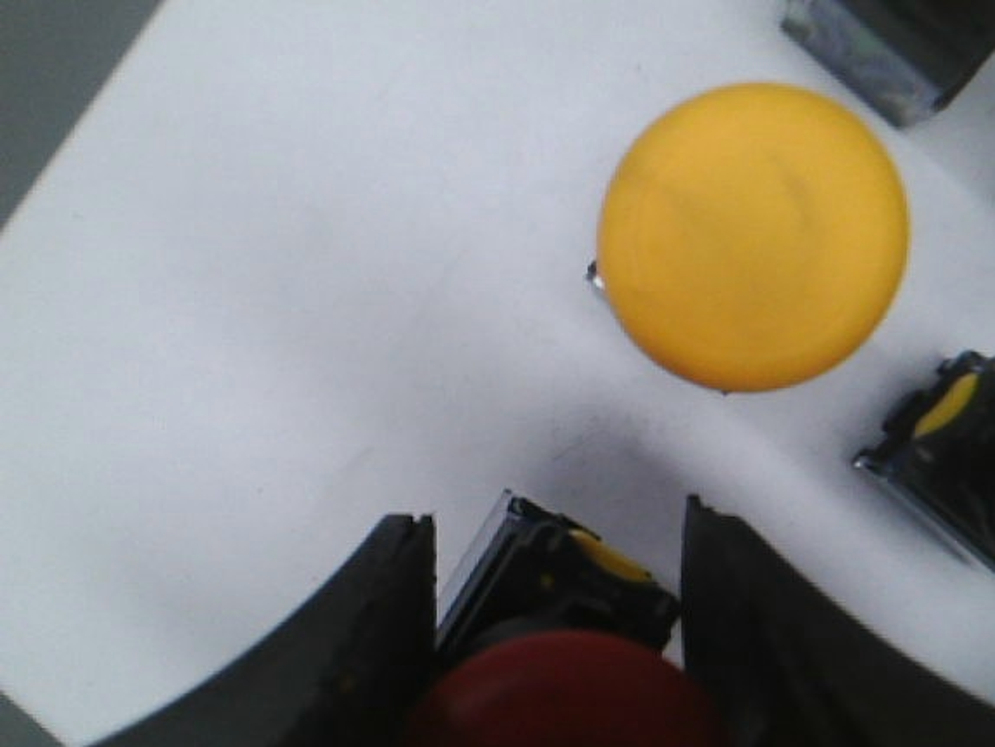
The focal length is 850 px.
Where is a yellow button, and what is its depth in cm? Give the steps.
Position in the image: (753, 234)
Edge pixels: (598, 237), (907, 237)
Size in pixels = 907 - 598 = 309 px
Actual size: about 3.7 cm
Distance = focal length * actual size / size in pixels = 850 * 3.7 / 309 = 10.2 cm
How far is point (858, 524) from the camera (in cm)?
17.7
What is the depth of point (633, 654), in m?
0.099
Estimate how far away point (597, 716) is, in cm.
9.4
